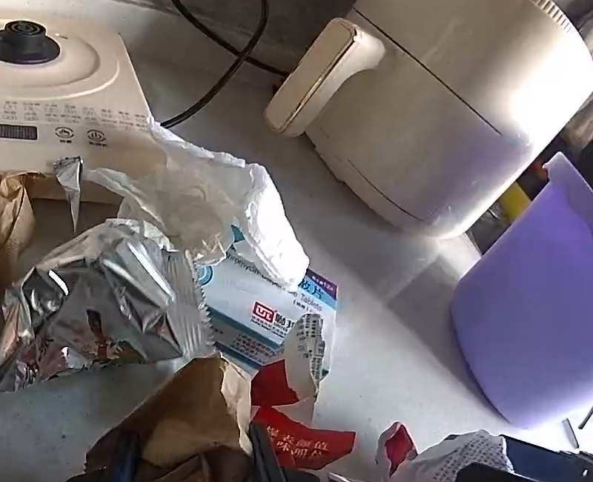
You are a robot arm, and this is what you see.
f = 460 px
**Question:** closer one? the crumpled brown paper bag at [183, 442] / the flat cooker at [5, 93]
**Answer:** The closer one is the crumpled brown paper bag.

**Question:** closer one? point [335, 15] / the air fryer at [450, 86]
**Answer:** The closer one is the air fryer at [450, 86].

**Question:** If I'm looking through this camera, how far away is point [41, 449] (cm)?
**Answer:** That's 13.2cm.

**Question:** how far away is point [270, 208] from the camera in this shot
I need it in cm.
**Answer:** Its depth is about 19.1cm.

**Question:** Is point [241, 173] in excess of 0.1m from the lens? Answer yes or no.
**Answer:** yes

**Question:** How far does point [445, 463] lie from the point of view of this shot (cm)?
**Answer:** That's 18.7cm.

